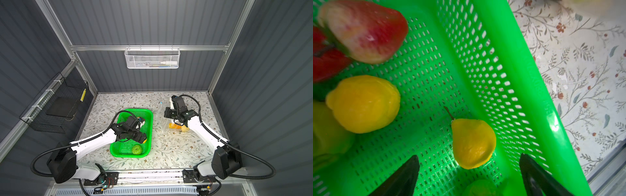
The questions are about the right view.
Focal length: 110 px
Measured against the claw, the yellow lemon-like fruit located at (364, 103) lies left.
The forward offset of the yellow lemon-like fruit located at (364, 103) from the gripper's fingertips along the gripper's axis is 0.027 metres.
In the gripper's forward direction, the gap from the tips to the small yellow pear located at (473, 144) measures 0.024 metres.
According to the wrist camera, the yellow lemon-like fruit located at (364, 103) sits relative to the claw's center line at 0.039 metres up.
The side offset from the fingertips to the small yellow pear located at (473, 144) works out to 0.005 metres to the right.
